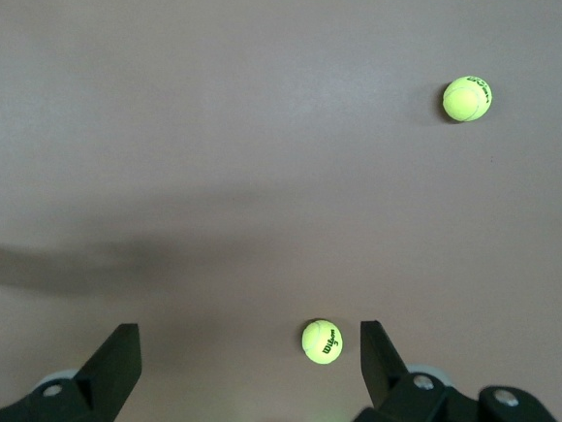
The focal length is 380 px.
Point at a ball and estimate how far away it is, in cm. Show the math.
Location: (468, 97)
Opposite edges: (467, 76), (467, 120)
Size in pixels = 120 - 76 = 44 px
True size ~ 6.4 cm
Depth = focal length * true size / size in pixels = 380 * 6.4 / 44 = 55.3 cm
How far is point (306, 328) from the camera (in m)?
0.645
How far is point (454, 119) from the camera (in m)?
0.601
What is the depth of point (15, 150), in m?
0.627
